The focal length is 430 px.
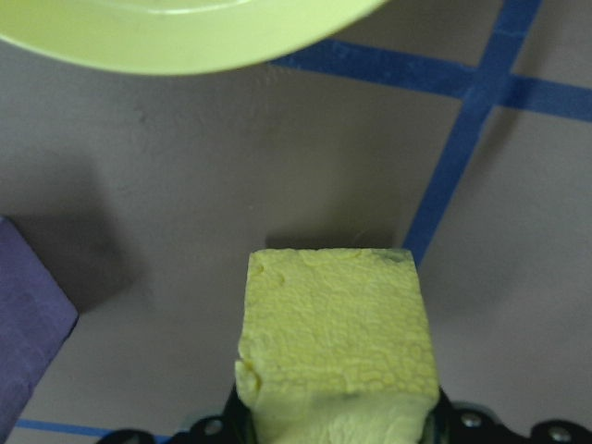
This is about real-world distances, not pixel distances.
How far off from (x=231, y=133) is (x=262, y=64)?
0.025 meters

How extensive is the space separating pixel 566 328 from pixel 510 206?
79 millimetres

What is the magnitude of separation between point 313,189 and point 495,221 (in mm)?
69

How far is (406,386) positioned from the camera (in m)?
0.110

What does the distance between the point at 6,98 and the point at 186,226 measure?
0.071 metres

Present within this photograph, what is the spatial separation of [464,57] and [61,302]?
0.181 metres

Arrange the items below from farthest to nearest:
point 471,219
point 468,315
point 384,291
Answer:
1. point 468,315
2. point 471,219
3. point 384,291

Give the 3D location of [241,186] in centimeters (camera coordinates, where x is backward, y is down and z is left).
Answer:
(-15.3, -1.3, 2.1)

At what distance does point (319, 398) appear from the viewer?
0.109 meters

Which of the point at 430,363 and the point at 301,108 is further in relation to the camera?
the point at 301,108

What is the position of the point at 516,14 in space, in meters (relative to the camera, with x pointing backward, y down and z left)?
(-0.118, -0.057, -0.060)

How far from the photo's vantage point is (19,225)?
0.543ft

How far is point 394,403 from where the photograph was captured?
0.112m

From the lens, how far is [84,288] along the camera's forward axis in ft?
0.607

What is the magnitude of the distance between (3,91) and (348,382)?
137 millimetres

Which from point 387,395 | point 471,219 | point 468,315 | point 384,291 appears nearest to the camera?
point 387,395

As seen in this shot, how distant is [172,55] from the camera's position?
0.109m

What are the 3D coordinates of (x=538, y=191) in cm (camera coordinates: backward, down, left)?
(-15.1, -1.0, -8.5)

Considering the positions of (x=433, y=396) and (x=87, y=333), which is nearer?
(x=433, y=396)

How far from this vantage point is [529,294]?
181mm

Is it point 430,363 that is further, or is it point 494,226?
point 494,226

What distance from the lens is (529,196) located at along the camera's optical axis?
0.153 metres

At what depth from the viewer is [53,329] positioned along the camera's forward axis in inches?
6.90
